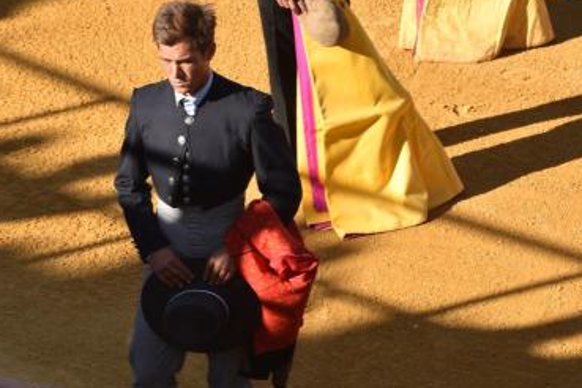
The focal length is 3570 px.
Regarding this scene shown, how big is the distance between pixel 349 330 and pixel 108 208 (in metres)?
1.71

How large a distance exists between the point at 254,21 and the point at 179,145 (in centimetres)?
715

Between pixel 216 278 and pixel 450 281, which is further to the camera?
pixel 450 281

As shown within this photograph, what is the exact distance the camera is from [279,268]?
1128 centimetres

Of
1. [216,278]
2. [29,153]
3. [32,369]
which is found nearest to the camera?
[216,278]

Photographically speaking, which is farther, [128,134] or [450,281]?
[450,281]

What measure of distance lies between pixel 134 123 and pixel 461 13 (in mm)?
6592

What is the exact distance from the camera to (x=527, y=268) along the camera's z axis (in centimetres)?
1508

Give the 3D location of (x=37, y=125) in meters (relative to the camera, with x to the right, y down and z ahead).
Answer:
(-1.19, -0.32, 16.75)

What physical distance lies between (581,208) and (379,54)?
1.36m

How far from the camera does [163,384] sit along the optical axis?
1161 centimetres

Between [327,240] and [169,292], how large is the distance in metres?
4.10

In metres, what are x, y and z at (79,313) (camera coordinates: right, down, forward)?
(-0.85, 0.48, 14.26)

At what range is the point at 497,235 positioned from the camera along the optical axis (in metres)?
15.5

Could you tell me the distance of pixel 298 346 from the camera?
14.0 metres

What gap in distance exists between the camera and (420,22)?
715 inches

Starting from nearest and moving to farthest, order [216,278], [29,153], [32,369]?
1. [216,278]
2. [32,369]
3. [29,153]

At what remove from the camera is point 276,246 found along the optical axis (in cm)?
1132

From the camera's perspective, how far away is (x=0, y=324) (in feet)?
46.0

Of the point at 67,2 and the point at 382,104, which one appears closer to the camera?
the point at 382,104

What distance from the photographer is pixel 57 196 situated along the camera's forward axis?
15760 mm

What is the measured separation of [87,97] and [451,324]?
3.48 m

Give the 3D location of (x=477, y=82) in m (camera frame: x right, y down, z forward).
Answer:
(0.93, -0.56, 17.83)
